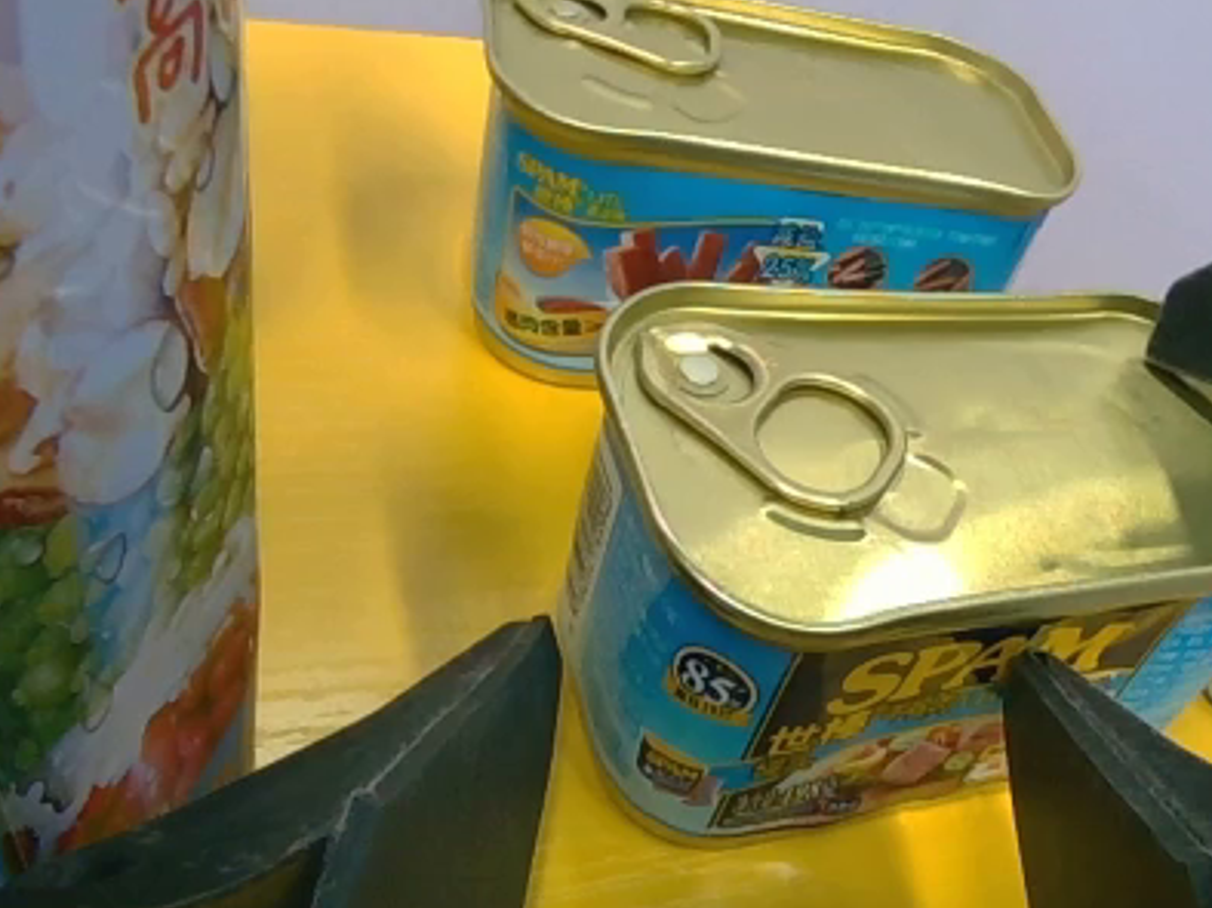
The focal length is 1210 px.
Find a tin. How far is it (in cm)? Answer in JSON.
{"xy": [681, 133], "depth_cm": 18.3}
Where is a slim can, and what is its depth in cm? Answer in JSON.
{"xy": [23, 580], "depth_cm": 7.3}
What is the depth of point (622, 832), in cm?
15.5
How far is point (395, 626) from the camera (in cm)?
16.5
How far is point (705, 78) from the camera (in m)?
0.20
